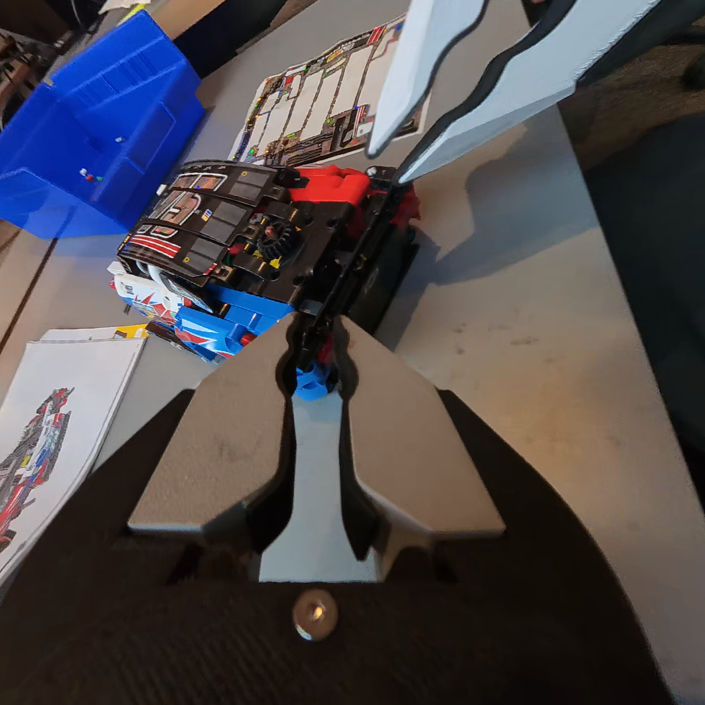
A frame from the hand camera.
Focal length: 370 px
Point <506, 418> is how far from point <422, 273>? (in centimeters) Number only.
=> 8.7
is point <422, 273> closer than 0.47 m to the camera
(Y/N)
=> Y.
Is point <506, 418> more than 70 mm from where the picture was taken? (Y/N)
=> Y.
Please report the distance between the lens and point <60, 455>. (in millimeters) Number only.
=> 265
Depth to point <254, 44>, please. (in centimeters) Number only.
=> 46.1
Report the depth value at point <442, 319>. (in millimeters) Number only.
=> 187
